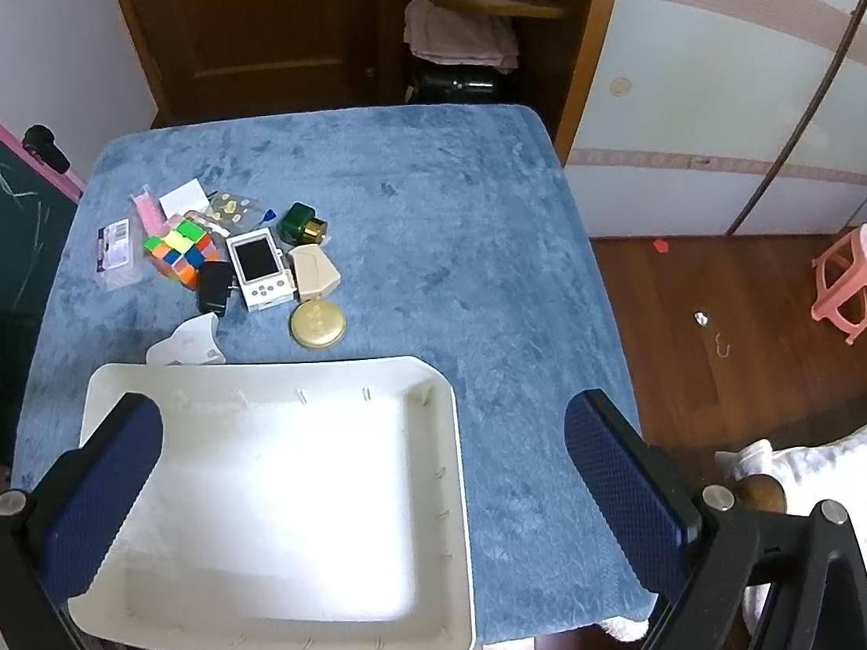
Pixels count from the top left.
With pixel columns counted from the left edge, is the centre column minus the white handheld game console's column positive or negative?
positive
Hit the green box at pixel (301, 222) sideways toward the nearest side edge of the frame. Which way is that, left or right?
left
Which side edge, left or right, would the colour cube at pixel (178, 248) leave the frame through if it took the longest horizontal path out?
right
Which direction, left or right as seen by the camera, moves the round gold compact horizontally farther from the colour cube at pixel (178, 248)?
right
